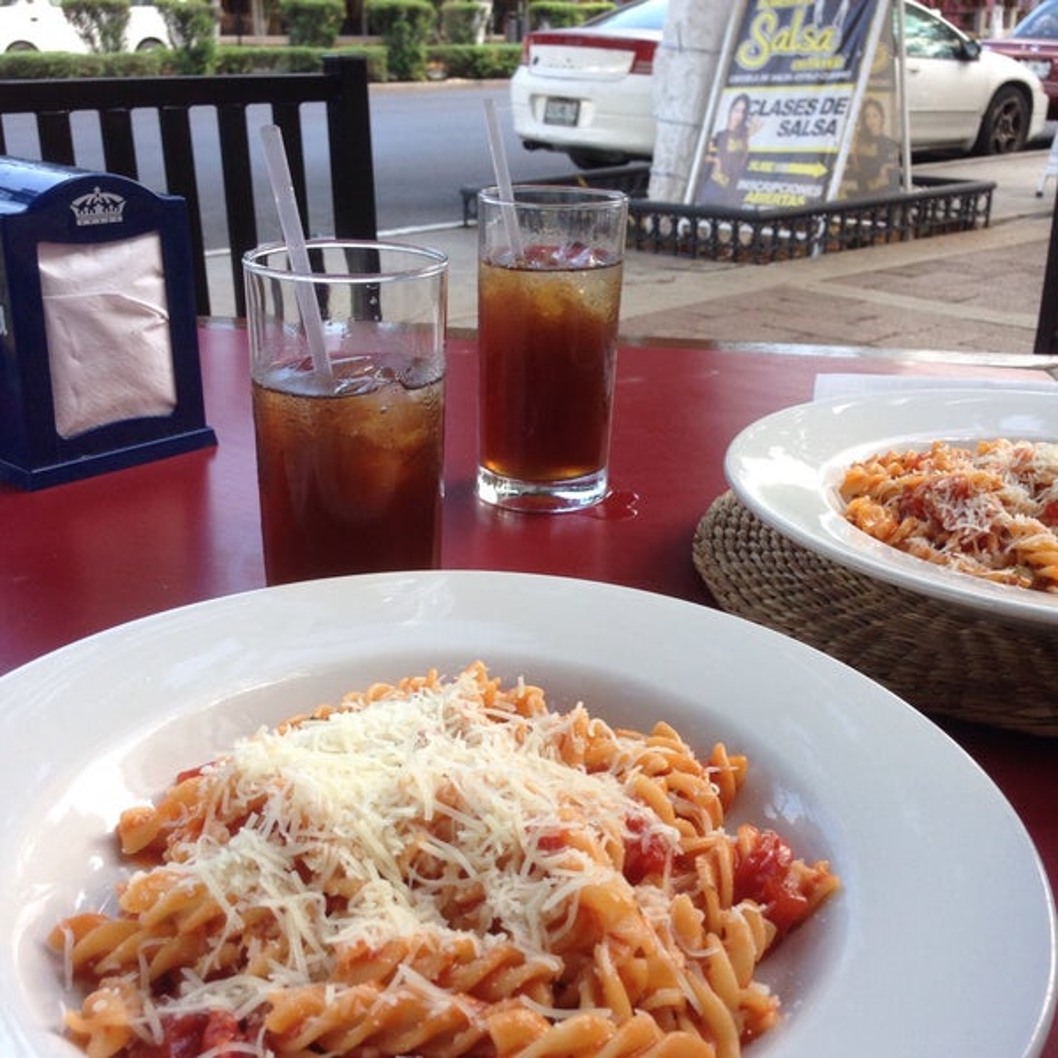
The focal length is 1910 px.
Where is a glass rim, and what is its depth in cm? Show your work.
Position in the image: (348, 277)
Opposite edges: (242, 261), (447, 261)
Apparent span = 447 - 242 = 205 px
Actual span ≈ 7.8 cm
Distance = focal length * actual span / apparent span = 1910 * 7.8 / 205 = 72.7 cm
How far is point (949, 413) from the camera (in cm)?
93.2
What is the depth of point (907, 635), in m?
0.713
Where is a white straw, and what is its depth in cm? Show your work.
Position in the image: (295, 244)
Opposite edges: (268, 126), (325, 378)
Apparent span = sqrt((325 - 268)^2 + (378 - 126)^2) = 258 px
Actual span ≈ 9.5 cm
Distance = focal length * actual span / apparent span = 1910 * 9.5 / 258 = 70.3 cm
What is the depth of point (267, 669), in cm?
67.9
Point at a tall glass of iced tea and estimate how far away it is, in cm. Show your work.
Position in the image: (346, 406)
Opposite edges: (346, 244), (350, 572)
Apparent span = sqrt((350 - 346)^2 + (572 - 244)^2) = 328 px
Actual span ≈ 12.6 cm
Distance = focal length * actual span / apparent span = 1910 * 12.6 / 328 = 73.4 cm
